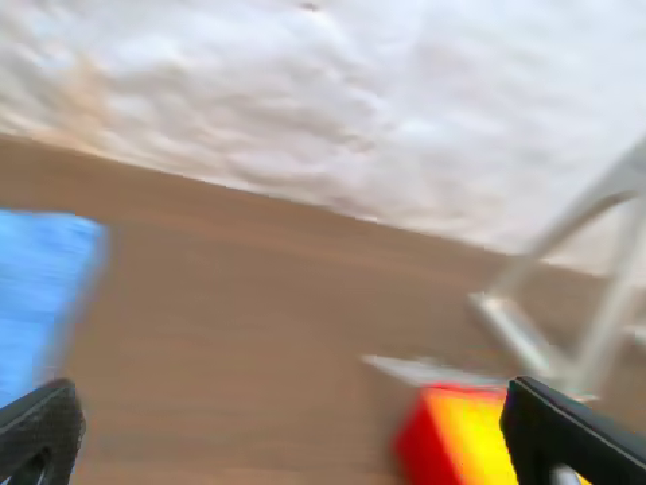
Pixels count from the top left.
(1) How far from the camera would you say the tip box at (467, 438) is?
A: 56.4 cm
B: 223.7 cm
C: 112.3 cm
D: 28.3 cm
Solution: D
(2) Say the depth of the point at (77, 97).
A: 51.4 cm
B: 108.8 cm
Solution: A
(3) What is the true 3D distance from the point at (518, 49) to the tip box at (467, 438)?
A: 55.2 cm
B: 31.2 cm
Solution: A
